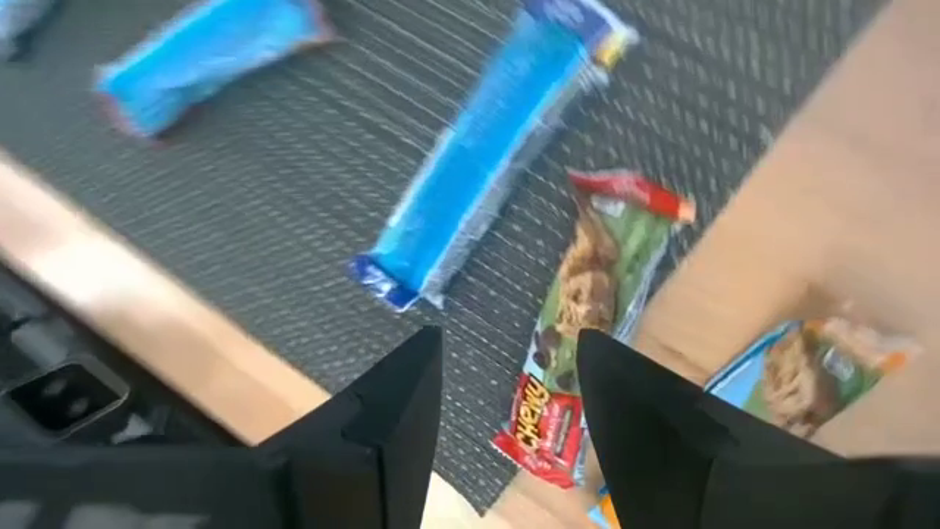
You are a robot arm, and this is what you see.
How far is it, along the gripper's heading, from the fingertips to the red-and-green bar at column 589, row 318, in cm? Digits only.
6.1
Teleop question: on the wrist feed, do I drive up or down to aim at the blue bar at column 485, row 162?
up
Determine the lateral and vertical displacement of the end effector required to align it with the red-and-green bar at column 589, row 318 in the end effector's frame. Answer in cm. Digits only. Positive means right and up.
(3.4, -2.5)
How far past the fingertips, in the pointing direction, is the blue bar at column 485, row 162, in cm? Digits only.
9.0
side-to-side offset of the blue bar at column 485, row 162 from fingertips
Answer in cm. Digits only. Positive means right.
-0.4
